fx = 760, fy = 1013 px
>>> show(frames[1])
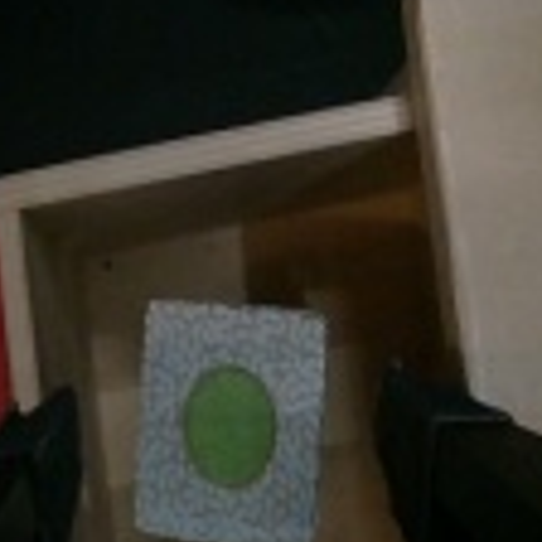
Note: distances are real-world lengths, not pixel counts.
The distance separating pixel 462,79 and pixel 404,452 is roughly 0.068 meters.
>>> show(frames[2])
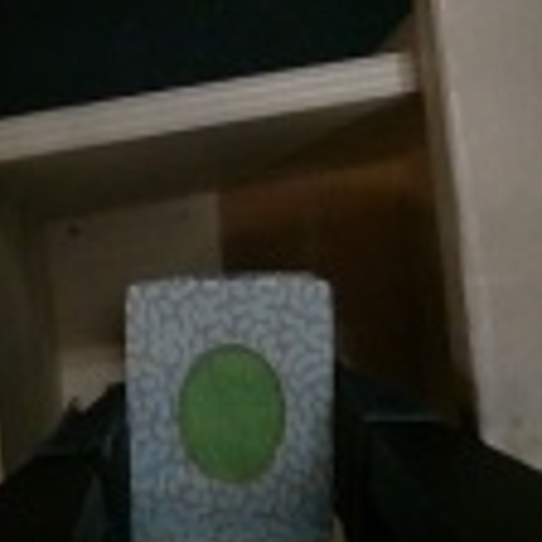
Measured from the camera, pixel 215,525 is 0.128 meters away.
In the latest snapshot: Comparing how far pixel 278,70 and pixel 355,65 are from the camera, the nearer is pixel 355,65.
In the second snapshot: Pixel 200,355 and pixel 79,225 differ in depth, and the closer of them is pixel 200,355.
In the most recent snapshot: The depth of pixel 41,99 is 0.238 meters.
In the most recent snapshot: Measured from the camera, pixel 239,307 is 0.131 meters away.
